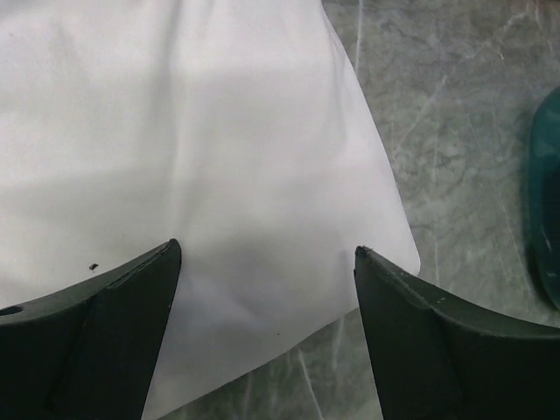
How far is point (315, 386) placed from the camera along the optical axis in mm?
179

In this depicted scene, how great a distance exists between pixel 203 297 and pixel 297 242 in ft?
0.175

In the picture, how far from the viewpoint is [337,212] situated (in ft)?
0.615

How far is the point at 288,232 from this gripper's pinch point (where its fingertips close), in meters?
0.028

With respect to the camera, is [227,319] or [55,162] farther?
[227,319]

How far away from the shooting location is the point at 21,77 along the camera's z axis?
5.41 inches

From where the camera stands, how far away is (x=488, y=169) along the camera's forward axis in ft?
0.878

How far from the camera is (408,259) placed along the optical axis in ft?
0.677

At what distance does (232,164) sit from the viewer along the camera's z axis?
0.549 ft

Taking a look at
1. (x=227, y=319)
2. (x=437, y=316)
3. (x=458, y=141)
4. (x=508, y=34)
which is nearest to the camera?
(x=437, y=316)

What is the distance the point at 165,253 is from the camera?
13.5cm

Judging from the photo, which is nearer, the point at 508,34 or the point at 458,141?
the point at 458,141

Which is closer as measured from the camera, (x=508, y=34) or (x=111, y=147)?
(x=111, y=147)

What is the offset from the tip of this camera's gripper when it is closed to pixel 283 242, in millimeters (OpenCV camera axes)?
(8, -2, 23)

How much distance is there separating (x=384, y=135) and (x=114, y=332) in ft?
0.628

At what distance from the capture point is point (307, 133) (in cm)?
18.4

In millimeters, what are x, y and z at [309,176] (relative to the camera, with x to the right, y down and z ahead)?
(16, -19, 182)

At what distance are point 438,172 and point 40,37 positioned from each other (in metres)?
0.240

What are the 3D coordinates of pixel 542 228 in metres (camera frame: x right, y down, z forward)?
(0.206, 0.013, 0.264)

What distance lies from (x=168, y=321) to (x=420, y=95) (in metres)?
0.220

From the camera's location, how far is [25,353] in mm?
61

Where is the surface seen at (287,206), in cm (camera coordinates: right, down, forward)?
(0.4, -0.3, 17.5)

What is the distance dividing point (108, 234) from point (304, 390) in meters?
0.123

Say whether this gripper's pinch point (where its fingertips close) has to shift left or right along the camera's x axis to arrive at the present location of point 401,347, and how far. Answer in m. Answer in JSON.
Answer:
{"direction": "right", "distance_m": 0.039}

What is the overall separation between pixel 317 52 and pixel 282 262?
117 millimetres

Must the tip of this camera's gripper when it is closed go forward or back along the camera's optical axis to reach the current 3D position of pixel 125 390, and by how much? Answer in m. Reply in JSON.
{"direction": "back", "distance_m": 0.049}

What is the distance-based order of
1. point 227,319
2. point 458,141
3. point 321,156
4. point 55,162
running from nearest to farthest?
1. point 55,162
2. point 227,319
3. point 321,156
4. point 458,141
